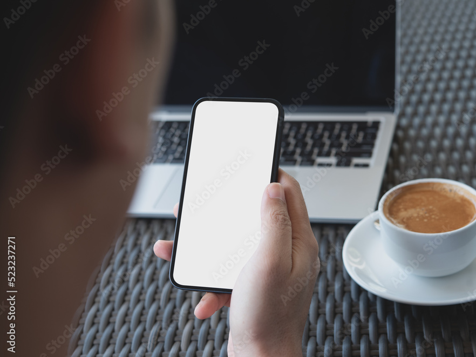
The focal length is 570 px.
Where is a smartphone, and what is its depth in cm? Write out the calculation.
Pixel: (223, 190)
Edge pixels: (201, 289), (244, 98)
Apparent size = √((244 - 201)² + (289 - 98)²) = 196 px
Physical size ≈ 15.6 cm
Distance from the camera = focal length × physical size / apparent size = 570 × 15.6 / 196 = 45.4 cm
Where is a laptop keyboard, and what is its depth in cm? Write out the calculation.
Pixel: (292, 144)
Edge pixels: (154, 142), (374, 142)
Apparent size = 374 - 154 = 220 px
Physical size ≈ 25.2 cm
Distance from the camera = focal length × physical size / apparent size = 570 × 25.2 / 220 = 65.3 cm
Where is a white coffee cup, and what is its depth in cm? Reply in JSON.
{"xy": [442, 243], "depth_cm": 44.2}
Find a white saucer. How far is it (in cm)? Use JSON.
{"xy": [428, 288], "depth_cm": 45.9}
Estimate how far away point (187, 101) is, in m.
0.734
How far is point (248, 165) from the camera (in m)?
0.452
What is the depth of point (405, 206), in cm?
48.9
